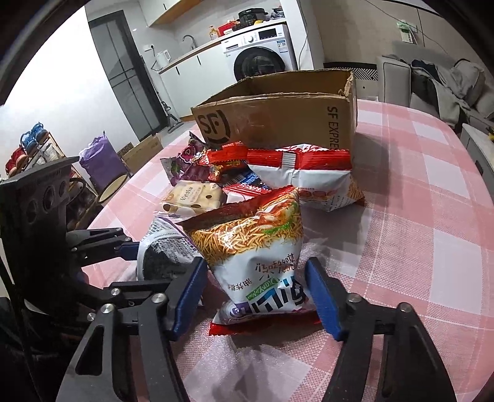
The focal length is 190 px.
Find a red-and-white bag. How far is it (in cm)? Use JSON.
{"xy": [306, 176], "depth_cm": 14.2}
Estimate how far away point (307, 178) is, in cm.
14.1
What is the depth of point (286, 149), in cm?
15.9
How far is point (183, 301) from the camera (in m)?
0.07
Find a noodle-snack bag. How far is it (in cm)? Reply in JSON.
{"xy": [255, 247], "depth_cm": 10.7}
